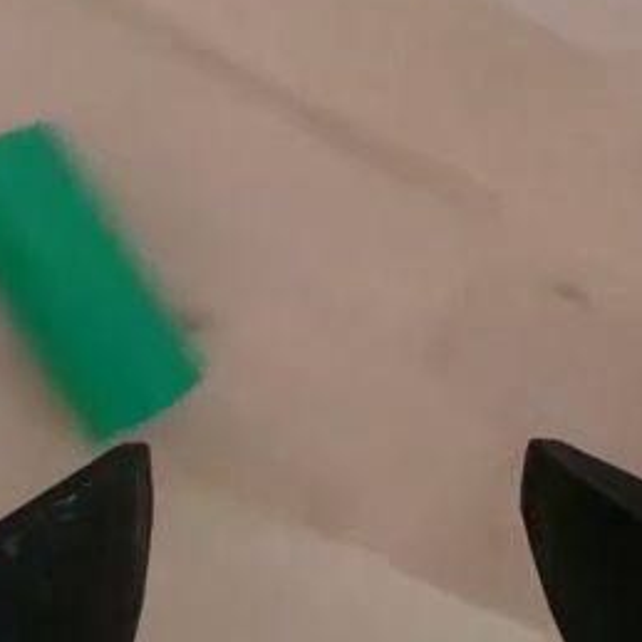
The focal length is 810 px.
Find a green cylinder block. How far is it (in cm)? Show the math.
Location: (65, 316)
Opposite edges: (10, 316), (125, 243)
Apparent span = √((125 − 10)² + (316 − 243)²) = 136 px
True span ≈ 2.6 cm
Depth = focal length × true span ÷ apparent span = 810 × 2.6 ÷ 136 = 15.5 cm
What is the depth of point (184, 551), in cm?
17.5
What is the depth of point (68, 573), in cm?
7.3
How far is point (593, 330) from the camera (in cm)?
20.2
